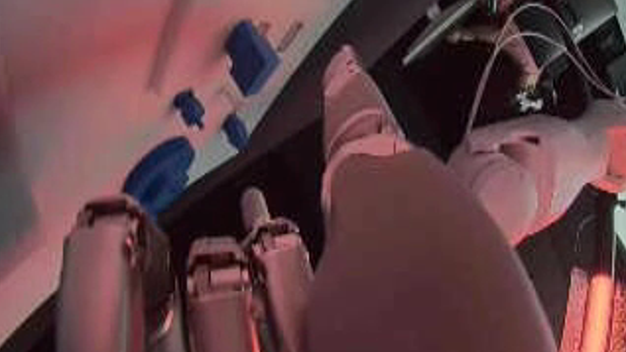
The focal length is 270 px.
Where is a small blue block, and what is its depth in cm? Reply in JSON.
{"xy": [252, 56], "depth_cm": 11.7}
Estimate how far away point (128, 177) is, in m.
0.150
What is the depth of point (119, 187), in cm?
14.6
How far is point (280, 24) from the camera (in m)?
0.148
